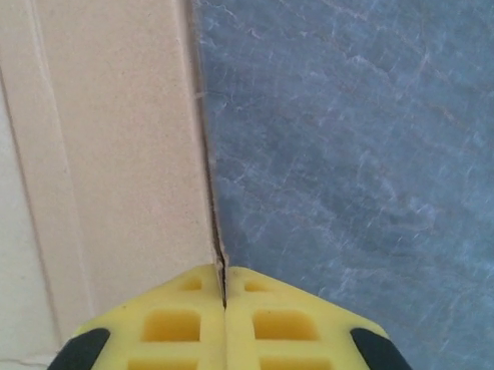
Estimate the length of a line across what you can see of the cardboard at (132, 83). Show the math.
Actual size ≈ 15.8 cm
Edges: (10, 118), (198, 65)
Size in pixels = sqrt((198 - 10)^2 + (118 - 65)^2) = 195 px
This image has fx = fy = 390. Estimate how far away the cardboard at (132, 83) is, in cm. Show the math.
Distance from the camera = focal length * actual size / size in pixels = 390 * 15.8 / 195 = 31.6 cm
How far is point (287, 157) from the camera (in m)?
0.33
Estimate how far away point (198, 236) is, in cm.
30.8
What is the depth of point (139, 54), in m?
0.32
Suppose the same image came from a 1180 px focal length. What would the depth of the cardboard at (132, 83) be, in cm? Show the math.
Distance from the camera = focal length * actual size / size in pixels = 1180 * 15.8 / 195 = 95.6 cm
